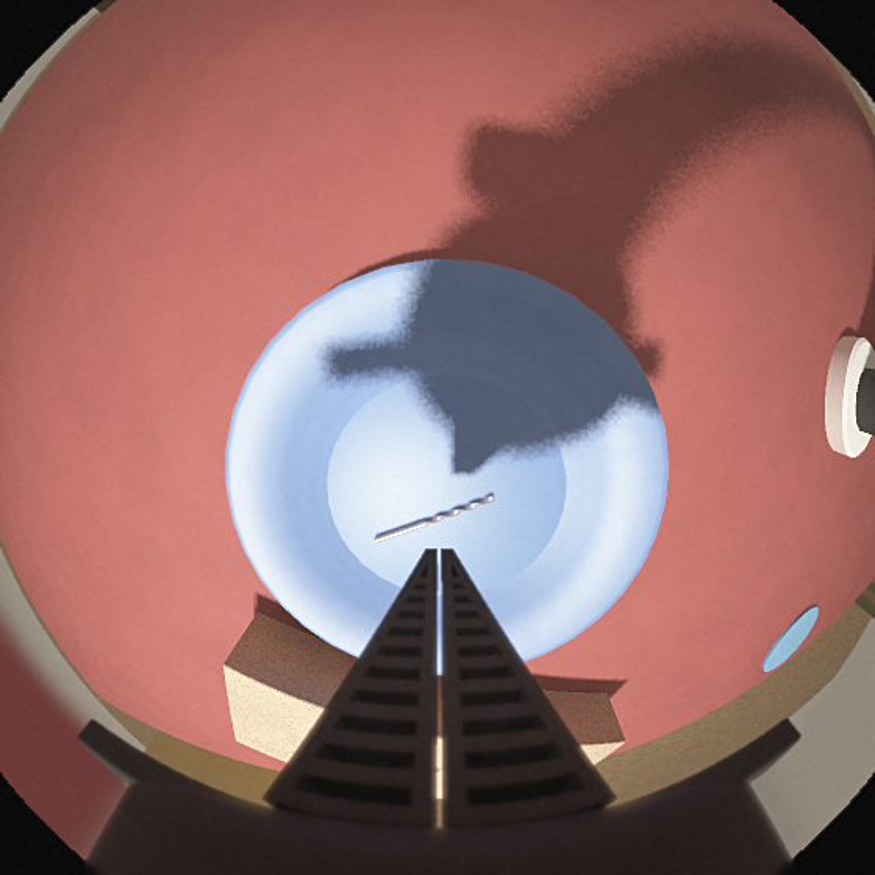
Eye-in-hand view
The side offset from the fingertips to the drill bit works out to 3 millimetres to the left.
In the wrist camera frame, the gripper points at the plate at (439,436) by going up.
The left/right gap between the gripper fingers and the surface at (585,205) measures 63 millimetres to the right.
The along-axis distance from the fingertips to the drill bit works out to 42 millimetres.
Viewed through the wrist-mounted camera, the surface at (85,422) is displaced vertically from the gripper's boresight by 38 millimetres up.
